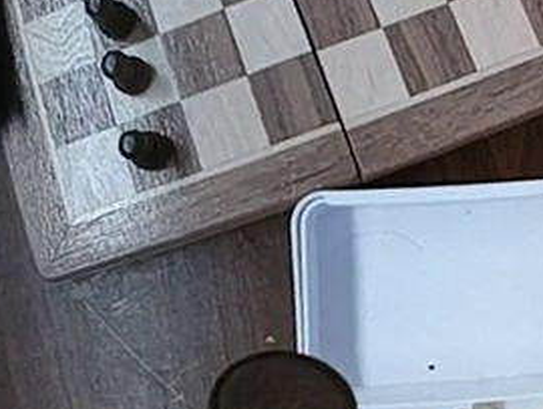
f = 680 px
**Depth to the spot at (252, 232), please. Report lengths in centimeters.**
About 29.7 cm.

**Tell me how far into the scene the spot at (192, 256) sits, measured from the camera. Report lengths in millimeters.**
Estimated at 300 mm.

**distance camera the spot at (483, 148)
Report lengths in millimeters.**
Roughly 284 mm from the viewpoint.

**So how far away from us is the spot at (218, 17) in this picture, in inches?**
10.9 in or so.

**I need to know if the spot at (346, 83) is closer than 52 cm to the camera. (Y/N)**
Y

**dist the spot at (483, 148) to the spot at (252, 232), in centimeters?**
I get 10.6 cm.

